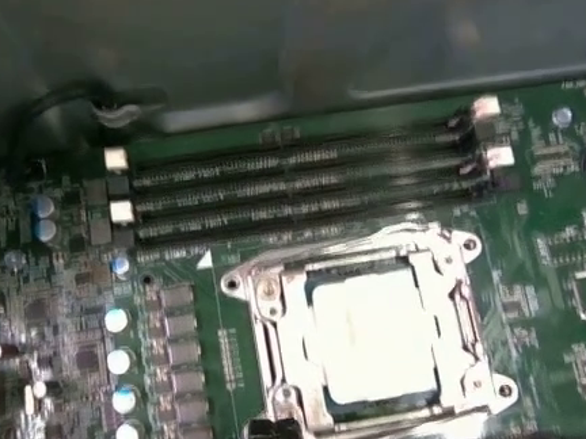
Input: Say the depth of the green circuit board at [210, 344]. Use inches. No need to be exact.
Output: 8 inches or so.
Input: Find the distance between the cpu cover at [440, 260] and the green circuit board at [210, 344]. Use inches. No need to be exact.
Output: The distance is about 4 inches.
Input: Identify the one closer to the camera: the cpu cover at [440, 260] or the spot at pixel [95, 57].
Output: That would be the spot at pixel [95, 57].
Input: what depth is the spot at pixel [498, 57] at
Use inches. No need to be exact.
Output: That's 8 inches.
Input: How far away from the viewer does the spot at pixel [460, 420] sit in inches? No need to be exact.
Output: Close to 8 inches.
Input: Which has the larger depth value, the spot at pixel [148, 394] or the spot at pixel [505, 214]?
Output: The spot at pixel [505, 214].
Input: The spot at pixel [228, 75] is less than 10 inches from camera, true? (Y/N)
Output: Y
